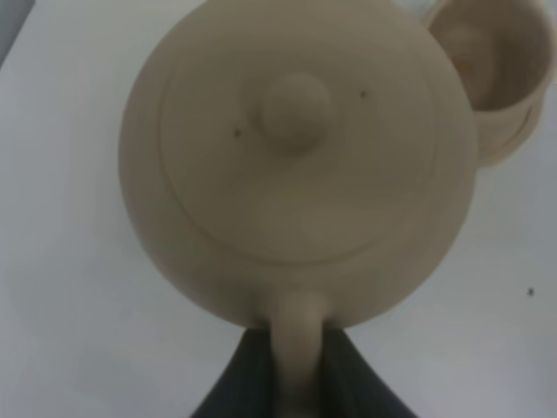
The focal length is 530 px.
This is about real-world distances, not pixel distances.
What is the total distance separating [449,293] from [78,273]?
0.617ft

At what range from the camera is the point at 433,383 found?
25.5cm

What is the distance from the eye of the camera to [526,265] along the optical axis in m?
0.249

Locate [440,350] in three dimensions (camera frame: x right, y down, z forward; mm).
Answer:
(78, 68, 255)

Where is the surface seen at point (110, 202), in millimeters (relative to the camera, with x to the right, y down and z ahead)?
(-87, -3, 277)

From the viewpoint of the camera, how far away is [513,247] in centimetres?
25.0

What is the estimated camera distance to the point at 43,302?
282 mm

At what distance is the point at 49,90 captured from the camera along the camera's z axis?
281mm

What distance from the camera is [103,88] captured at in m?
0.277

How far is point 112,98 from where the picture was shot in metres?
0.276

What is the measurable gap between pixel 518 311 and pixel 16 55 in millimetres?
283

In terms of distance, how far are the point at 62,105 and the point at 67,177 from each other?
0.038m

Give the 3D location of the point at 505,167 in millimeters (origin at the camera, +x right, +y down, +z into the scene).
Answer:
(106, -19, 249)

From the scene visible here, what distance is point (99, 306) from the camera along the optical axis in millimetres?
277

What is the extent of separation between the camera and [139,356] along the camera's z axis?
0.275m

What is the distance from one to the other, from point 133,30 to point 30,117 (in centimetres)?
7.2

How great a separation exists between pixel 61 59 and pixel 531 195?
0.244 m

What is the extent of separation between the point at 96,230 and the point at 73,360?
0.069 metres
